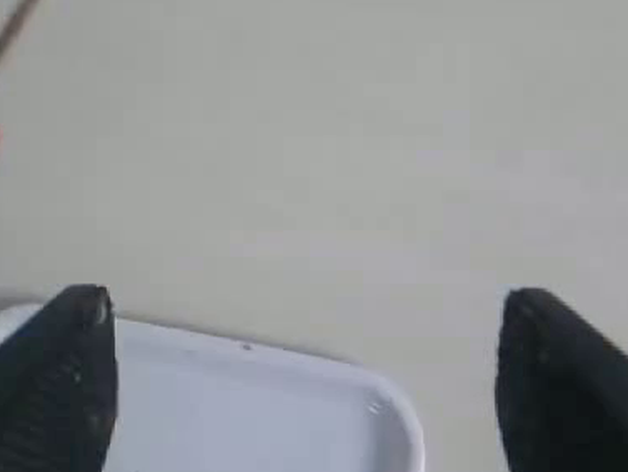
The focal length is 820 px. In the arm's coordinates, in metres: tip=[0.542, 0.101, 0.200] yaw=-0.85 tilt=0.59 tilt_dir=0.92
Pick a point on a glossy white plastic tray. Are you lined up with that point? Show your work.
Glossy white plastic tray: at (249, 446)
Spot straight below the gripper: (367, 316)
Offset right in the image ≈ -0.047 m
Offset up in the image ≈ -0.051 m
Image right, in the arm's axes = (cos(yaw), sin(yaw)) = (cos(-0.85), sin(-0.85)) = (0.660, -0.751)
Image up, in the arm's axes = (-sin(yaw), cos(yaw)) = (0.751, 0.660)
Move = offset right * image right + offset up * image up = -0.047 * (0.660, -0.751) + (-0.051) * (0.751, 0.660) = (-0.069, 0.002) m
Goal = tip + move = (0.542, 0.101) + (-0.069, 0.002) = (0.473, 0.103) m
Distance to move = sqrt((-0.069)^2 + 0.002^2) = 0.069 m
Lined up (within 0.02 m)? 0.069 >= 0.02, so no
